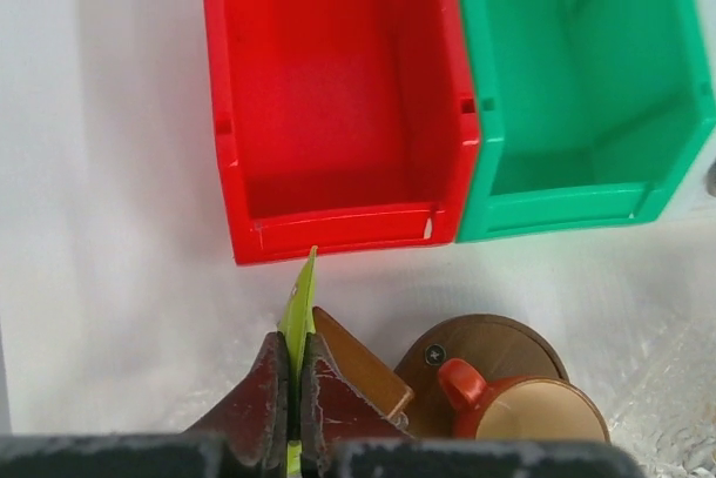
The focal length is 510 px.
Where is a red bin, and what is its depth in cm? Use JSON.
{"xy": [346, 123], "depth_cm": 30.6}
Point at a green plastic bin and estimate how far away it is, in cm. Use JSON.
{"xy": [599, 114], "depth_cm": 30.6}
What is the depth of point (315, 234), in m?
0.262
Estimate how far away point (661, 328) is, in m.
0.313
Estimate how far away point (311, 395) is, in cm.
9.7
